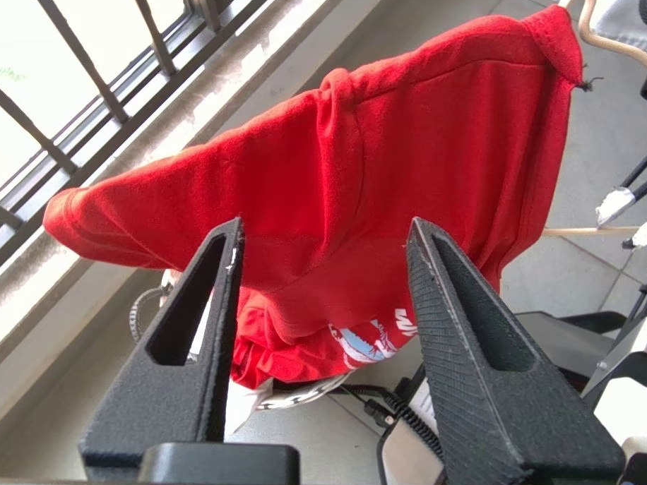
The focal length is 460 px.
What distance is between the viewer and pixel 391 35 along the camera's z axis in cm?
130.1

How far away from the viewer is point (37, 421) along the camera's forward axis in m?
0.935

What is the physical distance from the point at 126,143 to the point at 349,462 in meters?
0.773

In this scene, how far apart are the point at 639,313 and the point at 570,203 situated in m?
0.624

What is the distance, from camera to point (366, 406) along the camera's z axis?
2.490ft

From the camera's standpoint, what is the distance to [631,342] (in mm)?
540

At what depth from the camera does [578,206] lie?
112.0cm

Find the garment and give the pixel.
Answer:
(398, 154)

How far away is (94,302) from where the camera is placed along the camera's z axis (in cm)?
89.8

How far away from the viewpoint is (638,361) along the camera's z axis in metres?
0.529

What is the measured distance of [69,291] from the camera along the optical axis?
2.641 ft

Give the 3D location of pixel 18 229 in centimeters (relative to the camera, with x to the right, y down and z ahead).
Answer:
(-51.6, -2.3, 73.1)

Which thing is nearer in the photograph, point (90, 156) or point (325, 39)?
point (90, 156)

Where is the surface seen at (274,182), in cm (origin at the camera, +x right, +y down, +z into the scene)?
(-2.4, -2.8, 21.6)

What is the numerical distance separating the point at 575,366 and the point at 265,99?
2.596 feet

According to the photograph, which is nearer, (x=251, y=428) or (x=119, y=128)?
(x=119, y=128)

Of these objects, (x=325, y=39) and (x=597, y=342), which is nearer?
(x=597, y=342)

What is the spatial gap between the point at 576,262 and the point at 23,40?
3.748 feet
